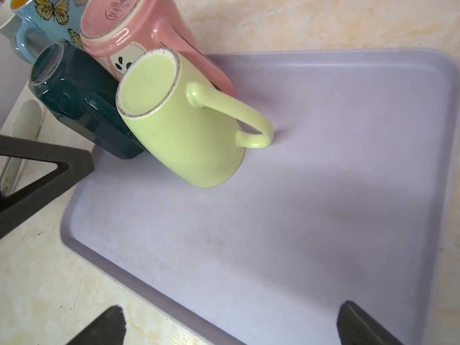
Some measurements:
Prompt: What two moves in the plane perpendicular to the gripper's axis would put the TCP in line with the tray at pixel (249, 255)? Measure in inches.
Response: Right 0.6 in and down 2.0 in.

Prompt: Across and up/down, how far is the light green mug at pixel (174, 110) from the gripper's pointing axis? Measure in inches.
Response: Left 1.6 in and up 2.6 in.

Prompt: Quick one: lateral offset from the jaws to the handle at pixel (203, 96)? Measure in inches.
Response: Left 0.8 in.

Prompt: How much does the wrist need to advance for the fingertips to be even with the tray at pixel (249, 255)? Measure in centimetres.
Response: About 9.3 cm.

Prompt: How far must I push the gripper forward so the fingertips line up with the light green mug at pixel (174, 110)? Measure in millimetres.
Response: About 97 mm.

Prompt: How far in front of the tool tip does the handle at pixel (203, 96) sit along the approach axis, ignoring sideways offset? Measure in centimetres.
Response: About 10.1 cm.

